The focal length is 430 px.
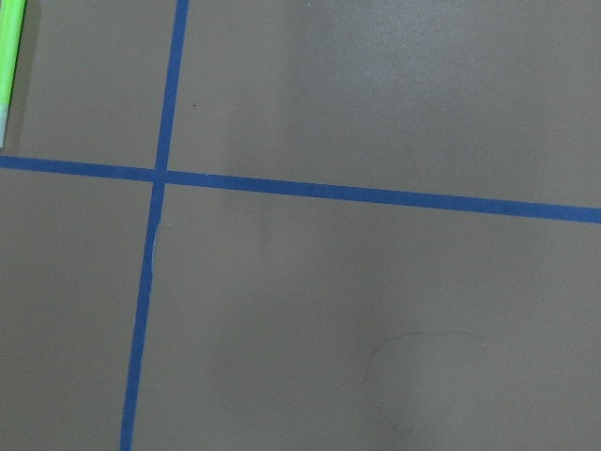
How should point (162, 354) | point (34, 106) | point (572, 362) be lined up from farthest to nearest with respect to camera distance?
point (34, 106), point (162, 354), point (572, 362)

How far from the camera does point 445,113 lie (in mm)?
310

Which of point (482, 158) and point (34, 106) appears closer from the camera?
point (482, 158)

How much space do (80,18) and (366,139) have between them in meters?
0.253

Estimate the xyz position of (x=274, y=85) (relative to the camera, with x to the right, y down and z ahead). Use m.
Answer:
(-0.020, -0.104, 0.327)

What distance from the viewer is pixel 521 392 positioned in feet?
0.970

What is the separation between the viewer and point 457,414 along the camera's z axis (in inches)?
11.82

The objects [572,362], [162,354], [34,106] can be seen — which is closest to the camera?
[572,362]

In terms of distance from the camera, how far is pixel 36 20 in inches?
14.04

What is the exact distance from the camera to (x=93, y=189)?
1.125ft

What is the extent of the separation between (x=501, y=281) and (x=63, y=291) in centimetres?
33.0

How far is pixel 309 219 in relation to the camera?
12.58 inches

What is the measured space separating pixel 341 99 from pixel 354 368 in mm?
197

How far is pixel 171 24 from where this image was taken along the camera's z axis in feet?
1.117

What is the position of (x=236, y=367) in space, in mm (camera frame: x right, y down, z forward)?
(-48, 107, 322)

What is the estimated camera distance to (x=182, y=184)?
33.3cm

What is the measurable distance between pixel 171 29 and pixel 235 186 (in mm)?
136

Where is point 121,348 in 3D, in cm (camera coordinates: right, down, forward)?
(-13.8, 9.6, 33.4)

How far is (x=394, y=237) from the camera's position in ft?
1.020

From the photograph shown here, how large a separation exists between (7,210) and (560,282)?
1.386 feet

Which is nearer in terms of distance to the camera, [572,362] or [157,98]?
[572,362]

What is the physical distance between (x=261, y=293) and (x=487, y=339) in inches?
6.41

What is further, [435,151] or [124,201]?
[124,201]
